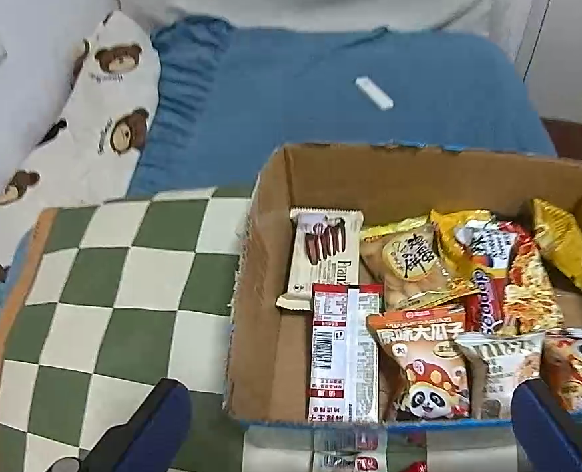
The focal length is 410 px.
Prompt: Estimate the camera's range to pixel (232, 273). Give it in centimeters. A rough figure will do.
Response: Approximately 40 cm.

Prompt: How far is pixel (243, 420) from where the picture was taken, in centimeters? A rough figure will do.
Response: Approximately 22 cm.

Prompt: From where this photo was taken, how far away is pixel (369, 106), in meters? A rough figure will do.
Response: Approximately 1.11 m.

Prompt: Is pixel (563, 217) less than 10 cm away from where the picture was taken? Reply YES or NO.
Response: NO.

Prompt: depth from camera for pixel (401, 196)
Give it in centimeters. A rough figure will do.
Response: Approximately 40 cm.

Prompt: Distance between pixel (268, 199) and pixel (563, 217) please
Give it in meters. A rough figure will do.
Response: Approximately 0.29 m.

